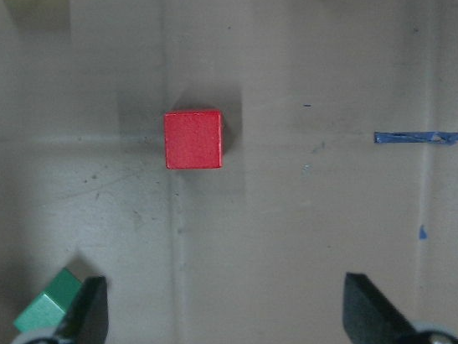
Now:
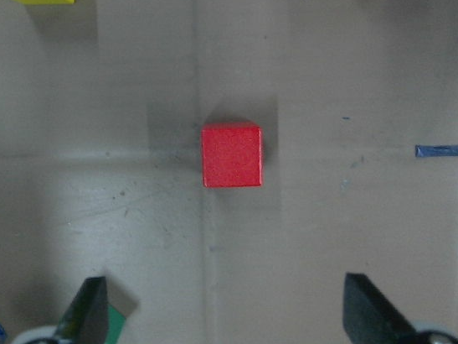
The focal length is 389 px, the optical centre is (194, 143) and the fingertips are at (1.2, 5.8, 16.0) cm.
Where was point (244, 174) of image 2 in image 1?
[204, 156]
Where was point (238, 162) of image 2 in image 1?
[199, 145]
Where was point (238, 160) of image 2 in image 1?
[199, 143]
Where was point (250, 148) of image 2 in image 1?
[211, 131]
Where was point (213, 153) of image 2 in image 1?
[176, 136]
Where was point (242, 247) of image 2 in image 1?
[208, 229]
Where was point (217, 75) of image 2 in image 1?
[183, 63]
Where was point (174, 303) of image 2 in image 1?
[144, 283]
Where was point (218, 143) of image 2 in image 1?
[181, 126]
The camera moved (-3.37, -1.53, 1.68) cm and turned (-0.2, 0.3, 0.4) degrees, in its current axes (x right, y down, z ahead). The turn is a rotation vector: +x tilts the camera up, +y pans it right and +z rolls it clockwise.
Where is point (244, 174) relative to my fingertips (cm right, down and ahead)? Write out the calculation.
Match in image 1: (204, 156)
Lens distortion: small
With the camera's turn undone = (204, 156) rotated by (0.2, -0.3, -0.4) degrees = (202, 155)
Shift in x = 202 - 244 = -42 px
Pixels from centre = 202 - 194 = 8 px
Depth = (focal length * move right - pixels from centre * move ahead) / shift = (389 * (-3.37) - 8 * 1.68) / (-42) = (-1310.93 - 13.44) / (-42) = -1324.37 / (-42) = 31.5 cm
Right of the camera = (x - centre x) * depth / focal length = (244 - 194) * 31.5 / 389 = 4.0 cm
Down from the camera = (y - centre y) * depth / focal length = (174 - 143) * 31.5 / 389 = 2.5 cm
Offset = (right, down, depth) - fingertips = (4.0, 2.5, 31.5) - (1.2, 5.8, 16.0) = (2.8, -3.3, 15.5) cm
Is that point where the fingertips would close? no
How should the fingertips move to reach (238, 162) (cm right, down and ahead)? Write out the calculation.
Match in image 1: (199, 145)
Lens distortion: small
With the camera's turn undone = (199, 145) rotated by (0.2, -0.3, -0.4) degrees = (197, 144)
Shift in x = 197 - 238 = -41 px
Pixels from centre = 197 - 194 = 3 px
Depth = (focal length * move right - pixels from centre * move ahead) / shift = (389 * (-3.37) - 3 * 1.68) / (-41) = (-1310.93 - 5.04) / (-41) = -1315.97 / (-41) = 32.1 cm
Right of the camera = (x - centre x) * depth / focal length = (238 - 194) * 32.1 / 389 = 3.6 cm
Down from the camera = (y - centre y) * depth / focal length = (162 - 143) * 32.1 / 389 = 1.6 cm
Offset = (right, down, depth) - fingertips = (3.6, 1.6, 32.1) - (1.2, 5.8, 16.0) = (2.4, -4.2, 16.1) cm
Is that point where the fingertips would close? no
